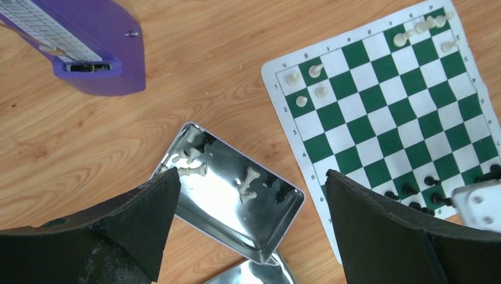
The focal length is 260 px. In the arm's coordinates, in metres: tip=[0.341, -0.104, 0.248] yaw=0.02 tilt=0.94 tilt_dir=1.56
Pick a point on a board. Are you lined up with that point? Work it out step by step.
Board: at (378, 106)
Going straight down, the gripper lands at: (245, 162)
Gap right in the image ≈ 0.207 m
Gap up in the image ≈ 0.090 m
Image right, in the arm's axes = (cos(yaw), sin(yaw)) = (cos(0.02), sin(0.02)) = (1.000, 0.020)
Image up, in the arm's axes = (-sin(yaw), cos(yaw)) = (-0.020, 1.000)
Move = gap right × image right + gap up × image up = 0.207 × (1.000, 0.020) + 0.090 × (-0.020, 1.000) = (0.205, 0.094) m
Target = tip + move = (0.341, -0.104) + (0.205, 0.094) = (0.546, -0.010) m
Length of the move = √(0.205² + 0.094²) = 0.226 m
Lined up (within 0.02 m)? 0.226 ≥ 0.02, so no
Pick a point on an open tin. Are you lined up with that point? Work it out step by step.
Open tin: at (221, 204)
Going straight down, the gripper lands at: (245, 162)
Gap right in the image ≈ -0.035 m
Gap up in the image ≈ -0.061 m
Image right, in the arm's axes = (cos(yaw), sin(yaw)) = (cos(0.02), sin(0.02)) = (1.000, 0.020)
Image up, in the arm's axes = (-sin(yaw), cos(yaw)) = (-0.020, 1.000)
Move = gap right × image right + gap up × image up = -0.035 × (1.000, 0.020) + (-0.061) × (-0.020, 1.000) = (-0.034, -0.062) m
Target = tip + move = (0.341, -0.104) + (-0.034, -0.062) = (0.307, -0.166) m
Length of the move = √((-0.034)² + (-0.062)²) = 0.071 m
Lined up (within 0.02 m)? 0.071 ≥ 0.02, so no
